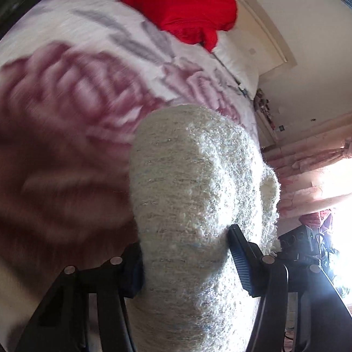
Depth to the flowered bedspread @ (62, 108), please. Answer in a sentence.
Looking through the camera, the flowered bedspread @ (62, 108) is about 173 millimetres away.
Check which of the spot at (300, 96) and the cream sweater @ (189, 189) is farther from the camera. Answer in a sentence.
Comparing the cream sweater @ (189, 189) and the spot at (300, 96), the more distant object is the spot at (300, 96).
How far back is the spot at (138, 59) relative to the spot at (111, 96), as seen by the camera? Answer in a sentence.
The extra depth of the spot at (138, 59) over the spot at (111, 96) is 61 millimetres.
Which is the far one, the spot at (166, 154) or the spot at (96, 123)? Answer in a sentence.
Given the spot at (166, 154) and the spot at (96, 123), the farther one from the lens is the spot at (96, 123).
